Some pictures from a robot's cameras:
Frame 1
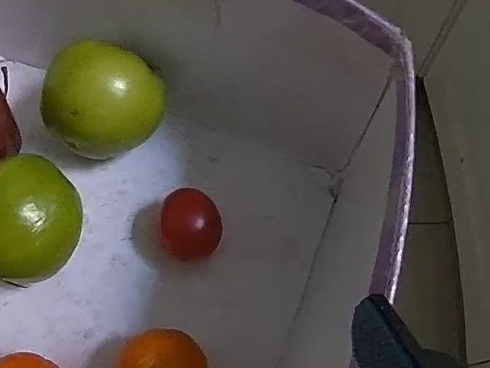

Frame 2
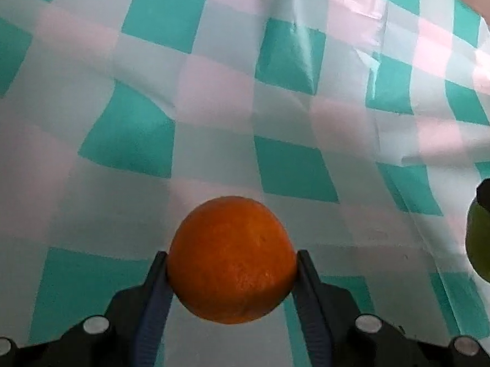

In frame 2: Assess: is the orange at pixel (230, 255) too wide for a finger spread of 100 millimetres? Nope
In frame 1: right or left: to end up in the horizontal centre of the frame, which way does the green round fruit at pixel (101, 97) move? Right
